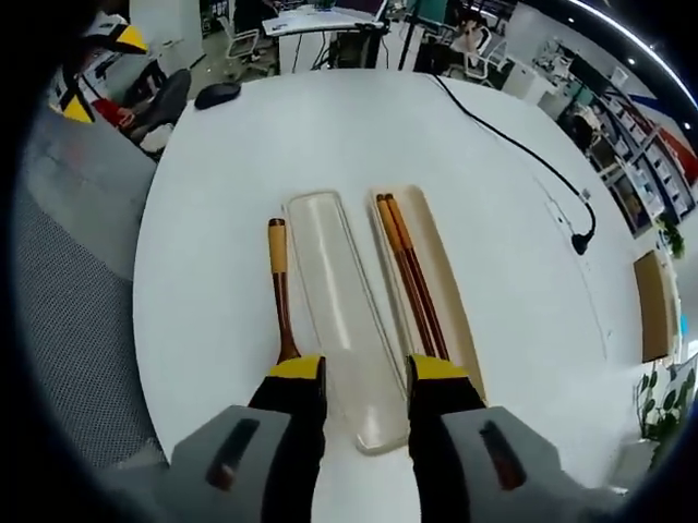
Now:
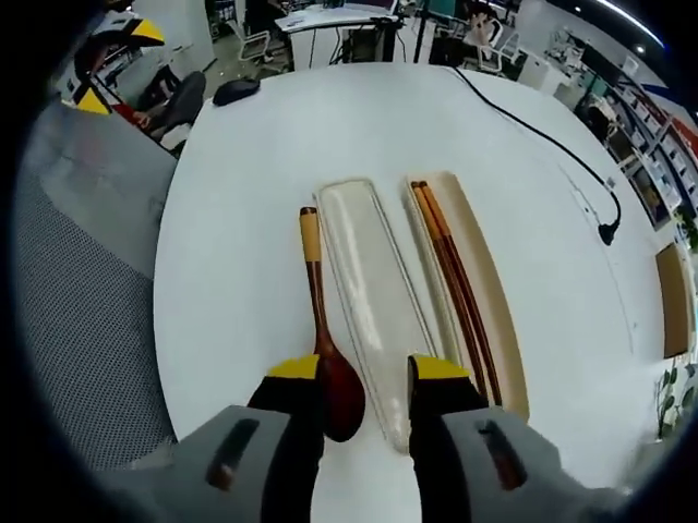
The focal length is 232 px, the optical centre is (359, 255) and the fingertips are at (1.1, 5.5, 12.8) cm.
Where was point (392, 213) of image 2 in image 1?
[356, 225]
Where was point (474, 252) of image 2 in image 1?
[436, 264]
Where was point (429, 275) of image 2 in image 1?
[390, 286]
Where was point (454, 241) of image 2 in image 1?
[416, 253]
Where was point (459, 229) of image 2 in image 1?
[422, 242]
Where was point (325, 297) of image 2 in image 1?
[291, 307]
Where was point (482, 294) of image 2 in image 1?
[442, 304]
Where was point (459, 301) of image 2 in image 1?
[419, 311]
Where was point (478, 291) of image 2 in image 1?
[438, 301]
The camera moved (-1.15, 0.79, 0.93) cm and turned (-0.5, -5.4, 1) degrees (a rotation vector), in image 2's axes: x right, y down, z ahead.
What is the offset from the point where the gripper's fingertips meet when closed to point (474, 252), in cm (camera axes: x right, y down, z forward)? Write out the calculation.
Match in image 1: (436, 264)
Lens distortion: too large to triangulate
Estimated depth ≈ 17.1 cm
Right of the camera ≈ 9.3 cm
Down from the camera ≈ -0.2 cm
From the fingertips = (right, down, depth) - fingertips = (9.3, -0.2, 17.1) - (1.1, 5.5, 12.8) = (8.2, -5.7, 4.3) cm
Between the fingers? no
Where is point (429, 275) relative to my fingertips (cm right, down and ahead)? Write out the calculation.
Match in image 1: (390, 286)
Lens distortion: too large to triangulate
Estimated depth ≈ 17.9 cm
Right of the camera = (x - centre x) × depth / focal length = (429 - 359) × 17.9 / 232 = 5.4 cm
Down from the camera = (y - centre y) × depth / focal length = (275 - 255) × 17.9 / 232 = 1.5 cm
From the fingertips = (right, down, depth) - fingertips = (5.4, 1.5, 17.9) - (1.1, 5.5, 12.8) = (4.3, -4.0, 5.1) cm
Between the fingers? no
